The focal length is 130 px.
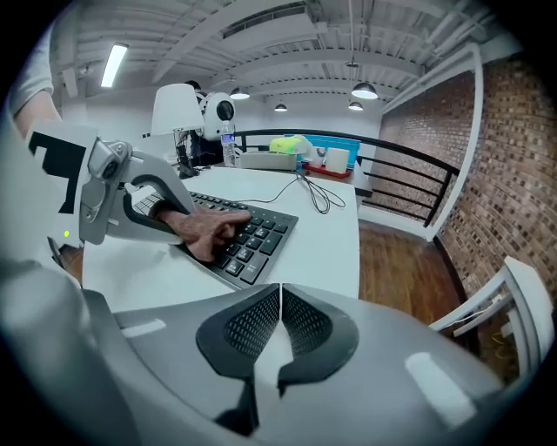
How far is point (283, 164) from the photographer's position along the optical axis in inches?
19.84

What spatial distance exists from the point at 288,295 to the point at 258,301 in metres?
0.029

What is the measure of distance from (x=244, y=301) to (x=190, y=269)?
0.116 metres

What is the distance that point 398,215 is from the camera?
4.996ft

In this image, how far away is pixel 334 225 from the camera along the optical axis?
216 mm

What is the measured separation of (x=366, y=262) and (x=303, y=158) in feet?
3.747

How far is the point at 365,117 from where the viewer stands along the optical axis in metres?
3.322

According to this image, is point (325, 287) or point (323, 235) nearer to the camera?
point (325, 287)

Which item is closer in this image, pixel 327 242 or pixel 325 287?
pixel 325 287

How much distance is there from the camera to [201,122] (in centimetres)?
38.5

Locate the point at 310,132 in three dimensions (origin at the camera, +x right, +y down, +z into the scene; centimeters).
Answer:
(36.0, -102.0, 134.0)

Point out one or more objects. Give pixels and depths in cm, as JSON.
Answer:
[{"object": "keyboard", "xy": [257, 240], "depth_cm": 15.8}, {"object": "cloth", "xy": [204, 231], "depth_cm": 11.4}]

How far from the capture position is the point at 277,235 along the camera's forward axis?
166mm

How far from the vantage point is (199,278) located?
133mm

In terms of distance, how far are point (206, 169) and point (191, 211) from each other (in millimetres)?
536

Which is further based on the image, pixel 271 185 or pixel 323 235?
pixel 271 185

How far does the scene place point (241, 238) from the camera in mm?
161

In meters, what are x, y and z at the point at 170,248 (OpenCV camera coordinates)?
(-0.168, 0.044, 0.166)
